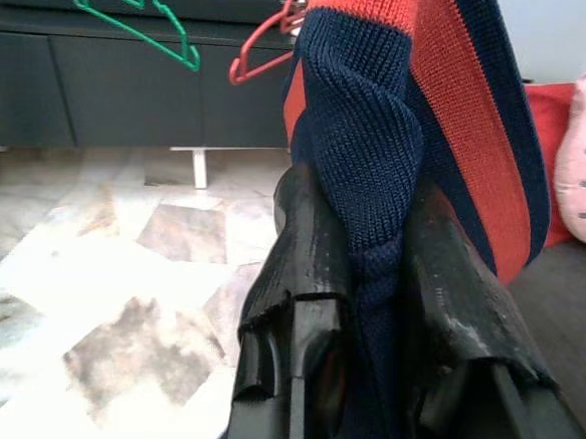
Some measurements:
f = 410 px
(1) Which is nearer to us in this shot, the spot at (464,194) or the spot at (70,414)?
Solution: Pretty sure it's the spot at (464,194).
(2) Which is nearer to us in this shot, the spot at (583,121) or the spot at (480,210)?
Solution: Pretty sure it's the spot at (480,210).
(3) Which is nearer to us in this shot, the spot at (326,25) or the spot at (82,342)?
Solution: Pretty sure it's the spot at (326,25).
